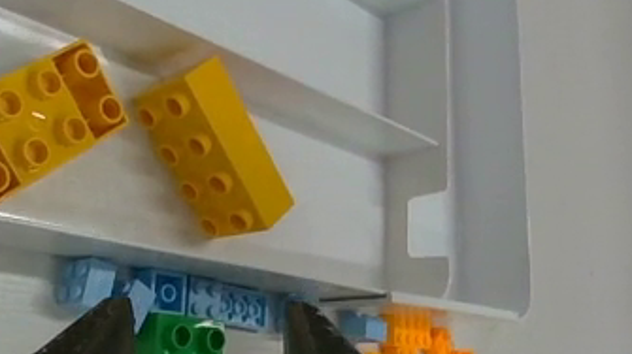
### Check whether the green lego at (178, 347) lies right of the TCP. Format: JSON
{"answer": false}

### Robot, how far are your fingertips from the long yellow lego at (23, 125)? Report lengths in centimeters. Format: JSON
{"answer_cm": 10.5}

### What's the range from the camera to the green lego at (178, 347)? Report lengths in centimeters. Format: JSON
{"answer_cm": 25.0}

